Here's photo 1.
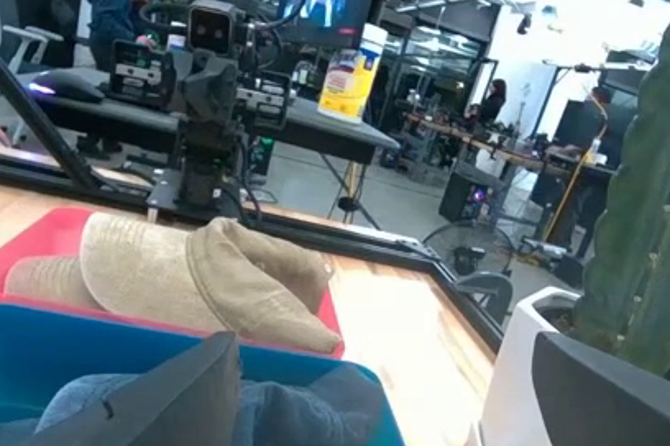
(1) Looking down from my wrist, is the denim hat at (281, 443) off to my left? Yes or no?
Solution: yes
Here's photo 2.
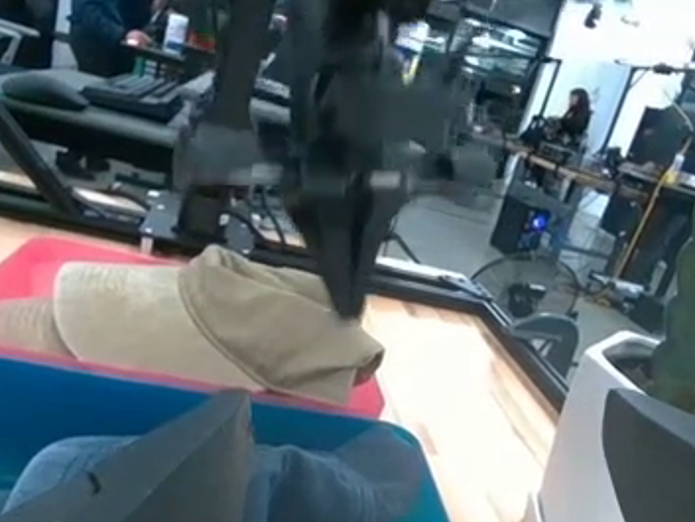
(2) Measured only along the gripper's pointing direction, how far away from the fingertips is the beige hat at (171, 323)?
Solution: approximately 25.8 centimeters
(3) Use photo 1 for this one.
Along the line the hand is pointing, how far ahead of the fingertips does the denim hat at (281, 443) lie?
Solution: approximately 14.5 centimeters
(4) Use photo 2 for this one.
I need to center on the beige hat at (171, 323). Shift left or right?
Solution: left
